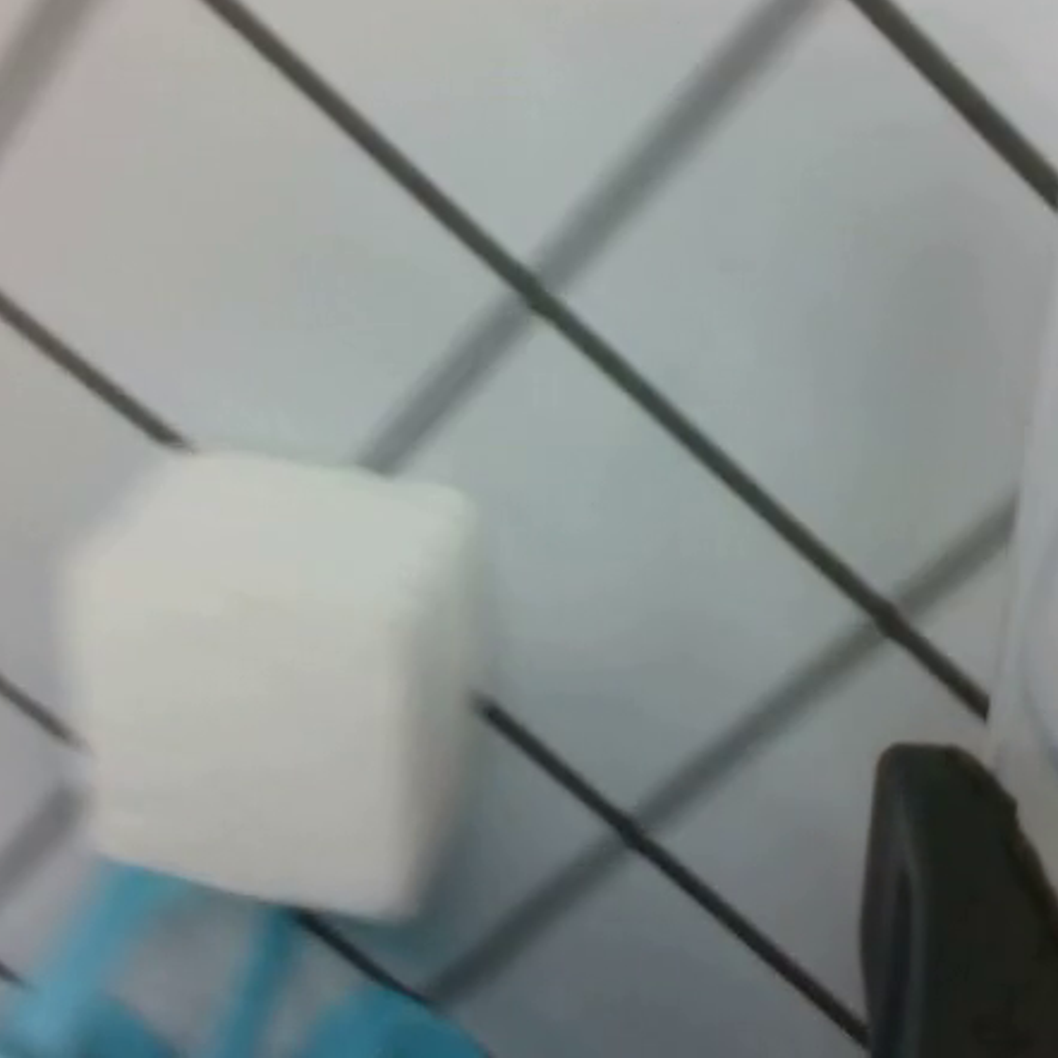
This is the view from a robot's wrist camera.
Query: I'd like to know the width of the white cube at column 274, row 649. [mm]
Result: 48 mm
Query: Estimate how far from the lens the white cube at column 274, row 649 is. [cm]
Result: 16 cm
